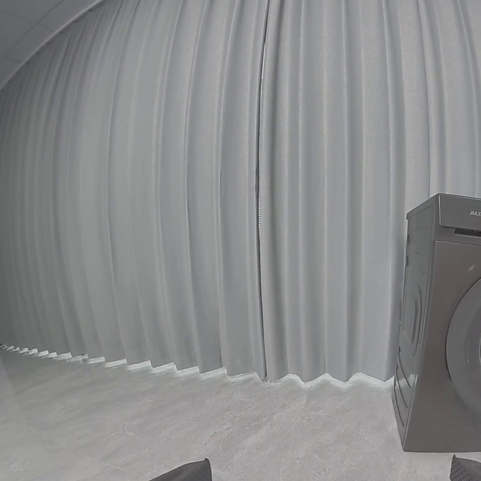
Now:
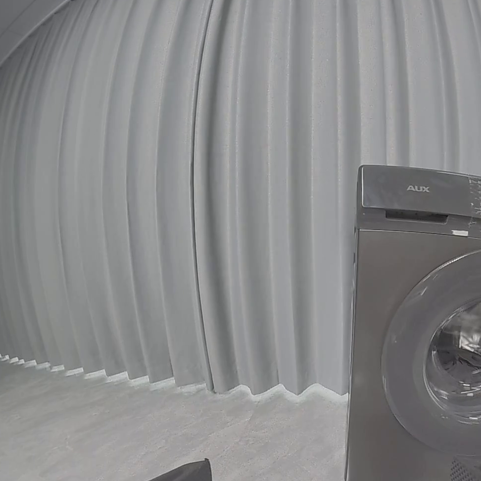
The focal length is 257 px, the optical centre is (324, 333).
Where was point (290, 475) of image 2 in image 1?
[354, 445]
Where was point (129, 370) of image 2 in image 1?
[177, 361]
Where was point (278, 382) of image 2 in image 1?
[325, 371]
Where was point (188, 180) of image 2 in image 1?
[252, 185]
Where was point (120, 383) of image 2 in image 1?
[167, 374]
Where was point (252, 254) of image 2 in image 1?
[310, 254]
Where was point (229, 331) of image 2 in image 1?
[283, 323]
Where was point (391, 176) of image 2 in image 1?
[458, 203]
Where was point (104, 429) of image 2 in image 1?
[163, 415]
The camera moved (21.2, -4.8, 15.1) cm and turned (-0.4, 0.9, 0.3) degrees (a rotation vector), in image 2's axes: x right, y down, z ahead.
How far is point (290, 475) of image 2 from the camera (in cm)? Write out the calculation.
Same point in image 1: (354, 445)
Lens distortion: too large to triangulate
Depth ≈ 76.4 cm
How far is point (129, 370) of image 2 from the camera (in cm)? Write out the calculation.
Same point in image 1: (177, 361)
Lens distortion: too large to triangulate
Depth ≈ 122.1 cm
